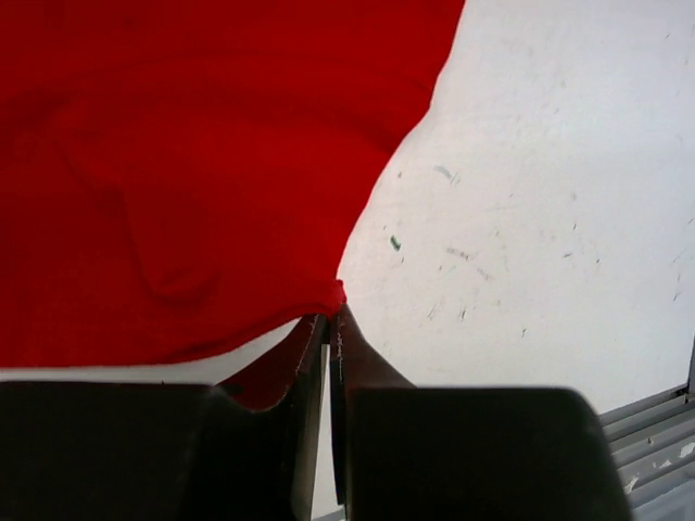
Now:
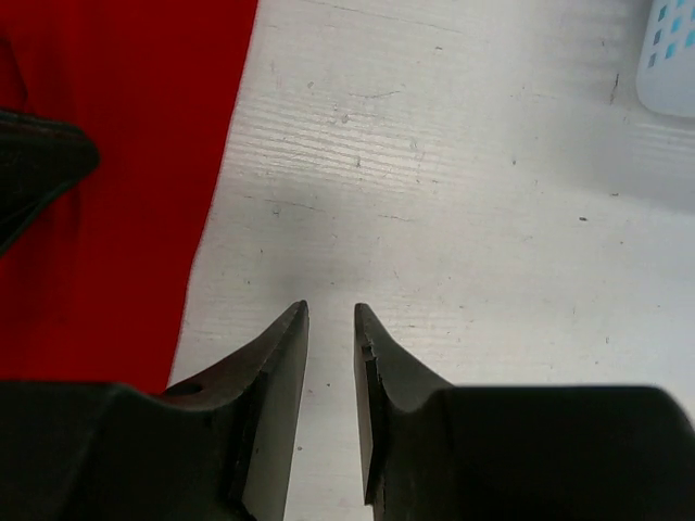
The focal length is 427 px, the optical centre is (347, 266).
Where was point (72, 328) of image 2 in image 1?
out of view
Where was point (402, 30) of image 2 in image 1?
out of view
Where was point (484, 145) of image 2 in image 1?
out of view
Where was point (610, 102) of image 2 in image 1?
out of view
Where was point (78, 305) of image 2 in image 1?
out of view
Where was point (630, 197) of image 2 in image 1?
out of view
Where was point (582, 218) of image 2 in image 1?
out of view
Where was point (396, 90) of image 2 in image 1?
out of view
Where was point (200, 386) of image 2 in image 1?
on the gripper
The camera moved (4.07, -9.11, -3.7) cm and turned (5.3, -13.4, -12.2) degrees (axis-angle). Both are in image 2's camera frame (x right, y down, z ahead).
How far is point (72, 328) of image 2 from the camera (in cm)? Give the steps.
Match in image 1: out of view, so can't triangulate
Estimated depth ≈ 21.0 cm
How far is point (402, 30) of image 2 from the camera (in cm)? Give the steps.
Match in image 1: out of view, so can't triangulate
Estimated depth ≈ 20.4 cm
